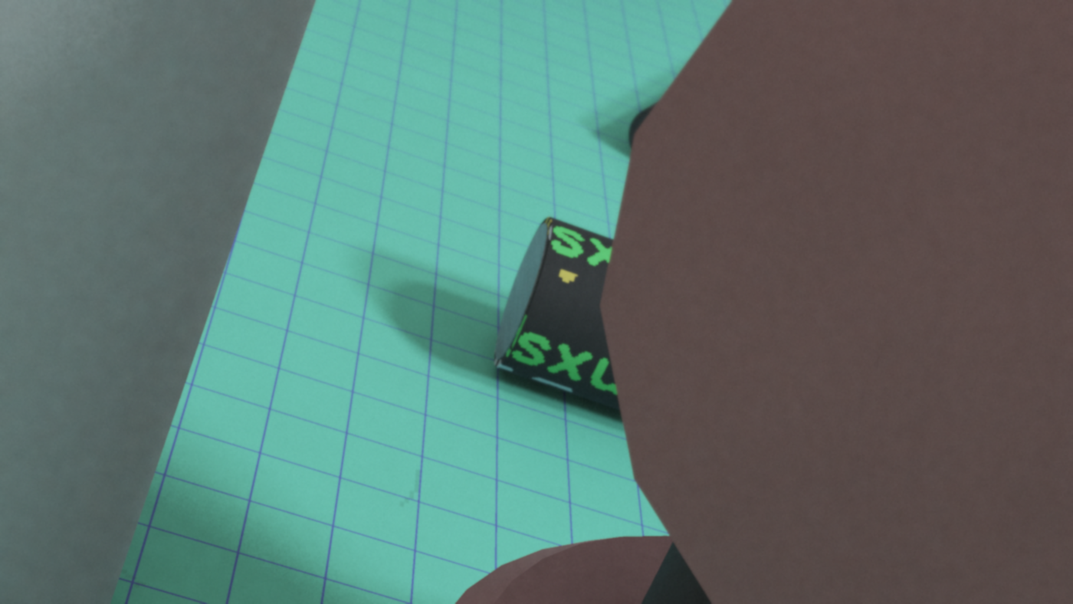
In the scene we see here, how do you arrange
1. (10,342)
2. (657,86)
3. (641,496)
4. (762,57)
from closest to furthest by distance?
(762,57)
(10,342)
(641,496)
(657,86)

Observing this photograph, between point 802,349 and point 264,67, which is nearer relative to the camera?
point 802,349

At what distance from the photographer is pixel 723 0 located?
0.54 meters

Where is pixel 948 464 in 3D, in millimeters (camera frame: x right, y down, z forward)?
(29, 11, 127)

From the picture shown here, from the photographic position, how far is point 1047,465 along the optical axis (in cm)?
12.3

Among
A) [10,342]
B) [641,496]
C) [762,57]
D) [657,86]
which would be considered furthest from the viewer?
[657,86]

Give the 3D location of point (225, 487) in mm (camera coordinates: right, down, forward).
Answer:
(-41, 25, 242)

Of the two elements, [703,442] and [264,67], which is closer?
[703,442]

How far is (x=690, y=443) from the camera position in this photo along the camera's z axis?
0.14 metres

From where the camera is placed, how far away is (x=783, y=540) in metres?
0.14

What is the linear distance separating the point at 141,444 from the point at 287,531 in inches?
2.03

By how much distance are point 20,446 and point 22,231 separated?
0.03 metres

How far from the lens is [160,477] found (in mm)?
239

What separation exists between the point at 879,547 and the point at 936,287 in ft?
0.07

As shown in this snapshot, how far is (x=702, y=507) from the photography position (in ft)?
0.46

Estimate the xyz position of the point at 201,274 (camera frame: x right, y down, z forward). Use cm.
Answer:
(-3.4, -0.3, 18.2)

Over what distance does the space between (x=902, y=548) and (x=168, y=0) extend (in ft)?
0.25

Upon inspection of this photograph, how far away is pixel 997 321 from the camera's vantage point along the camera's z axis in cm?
12.3

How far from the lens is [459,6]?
44.4 centimetres

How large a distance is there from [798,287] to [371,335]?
0.545 ft

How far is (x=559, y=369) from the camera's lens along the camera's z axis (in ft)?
0.94

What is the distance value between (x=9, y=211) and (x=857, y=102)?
7.5 centimetres

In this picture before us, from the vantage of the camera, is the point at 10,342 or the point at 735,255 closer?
the point at 735,255
